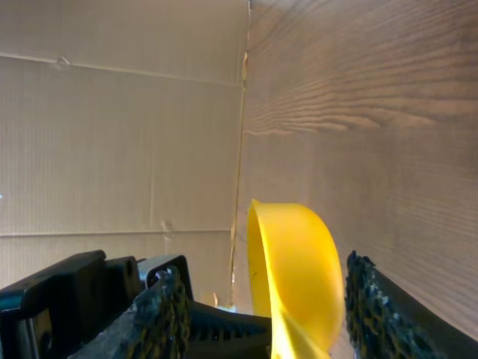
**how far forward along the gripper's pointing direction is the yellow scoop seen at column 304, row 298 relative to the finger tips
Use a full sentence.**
The yellow scoop seen at column 304, row 298 lies ahead of the gripper tips, along the gripper axis, by 1.2 centimetres.

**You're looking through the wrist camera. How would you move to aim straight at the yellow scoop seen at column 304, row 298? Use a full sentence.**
In the wrist camera view, aligning the jaws with the yellow scoop seen at column 304, row 298 takes a move of 1.7 centimetres to the right and 1.2 centimetres down.

